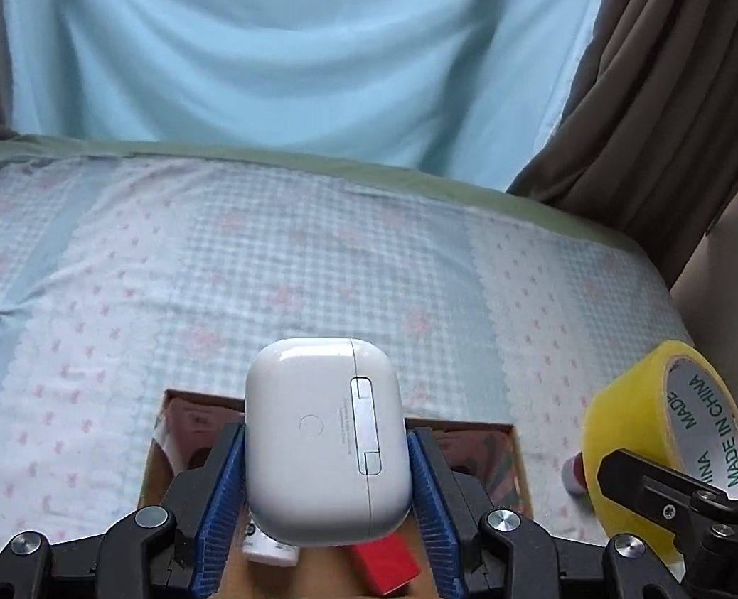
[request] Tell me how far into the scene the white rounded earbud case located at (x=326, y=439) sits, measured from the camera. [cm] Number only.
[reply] 10.0
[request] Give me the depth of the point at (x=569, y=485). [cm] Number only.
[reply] 43.4
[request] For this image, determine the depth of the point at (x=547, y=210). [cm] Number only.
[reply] 80.9
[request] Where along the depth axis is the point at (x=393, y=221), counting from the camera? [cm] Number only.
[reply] 65.9
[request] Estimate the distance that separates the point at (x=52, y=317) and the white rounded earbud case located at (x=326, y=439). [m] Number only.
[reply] 0.482
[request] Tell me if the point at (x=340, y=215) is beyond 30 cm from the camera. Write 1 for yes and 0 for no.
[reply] 1
